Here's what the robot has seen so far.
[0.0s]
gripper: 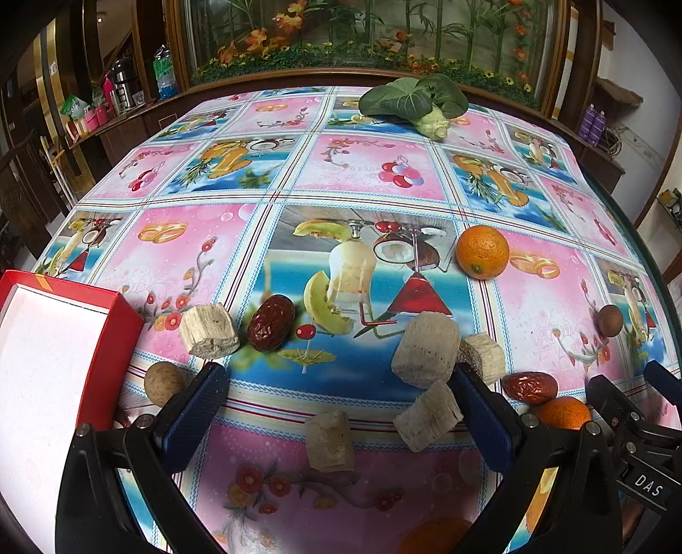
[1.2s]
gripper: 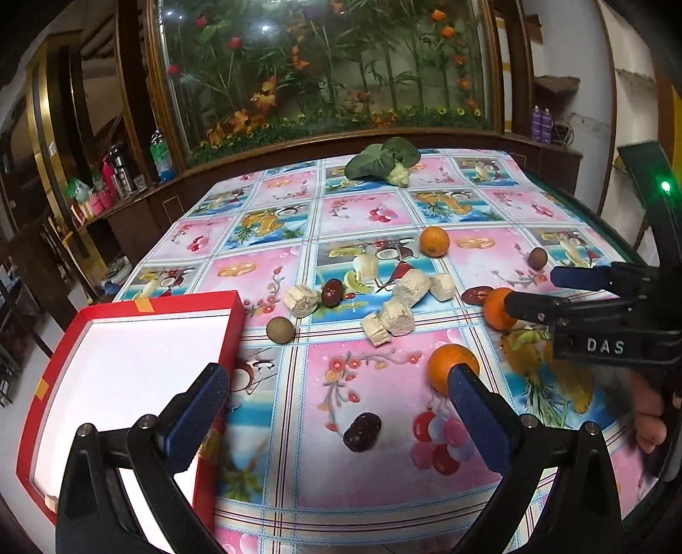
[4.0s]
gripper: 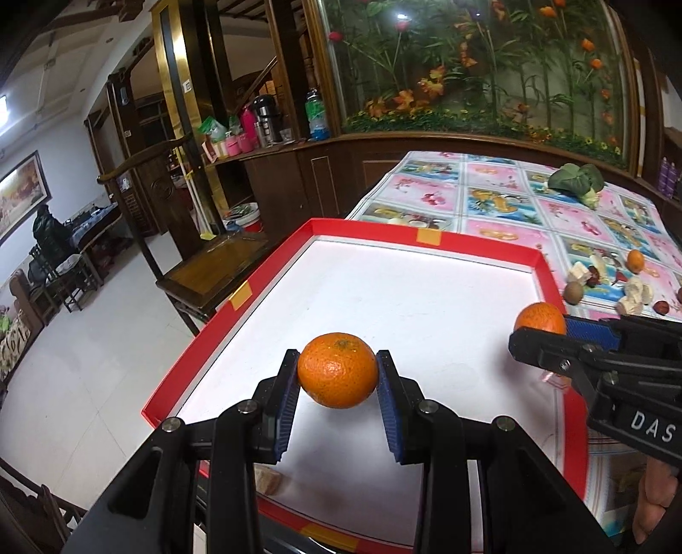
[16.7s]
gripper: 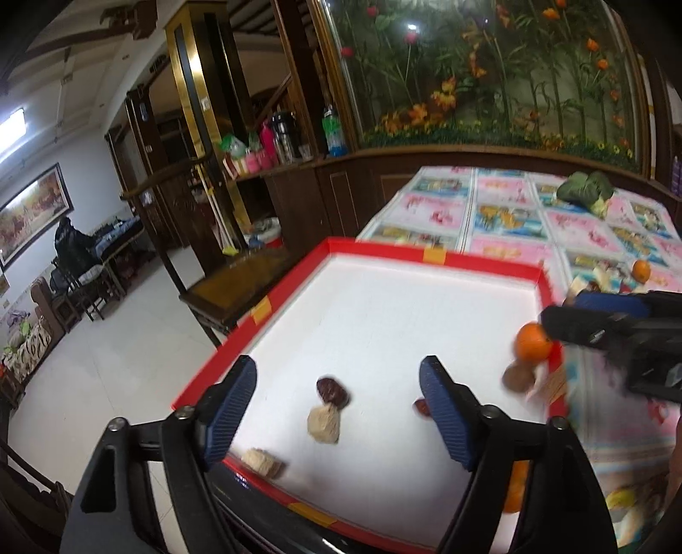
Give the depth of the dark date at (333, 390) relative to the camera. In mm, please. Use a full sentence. From the lens, the dark date at (333, 390) is about 169mm away.
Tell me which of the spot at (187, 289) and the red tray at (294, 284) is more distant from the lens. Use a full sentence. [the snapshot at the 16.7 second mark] Of the pair the spot at (187, 289) and the red tray at (294, 284), the one farther out is the spot at (187, 289).
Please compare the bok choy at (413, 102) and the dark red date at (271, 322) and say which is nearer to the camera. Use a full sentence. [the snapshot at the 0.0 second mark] Of the bok choy at (413, 102) and the dark red date at (271, 322), the camera is closer to the dark red date.
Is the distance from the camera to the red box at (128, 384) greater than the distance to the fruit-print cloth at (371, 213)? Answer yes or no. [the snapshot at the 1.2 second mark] No.
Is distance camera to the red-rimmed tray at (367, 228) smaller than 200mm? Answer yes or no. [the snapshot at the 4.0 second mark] No.
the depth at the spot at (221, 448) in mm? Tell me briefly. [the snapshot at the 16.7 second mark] The camera is separated from the spot at (221, 448) by 69mm.
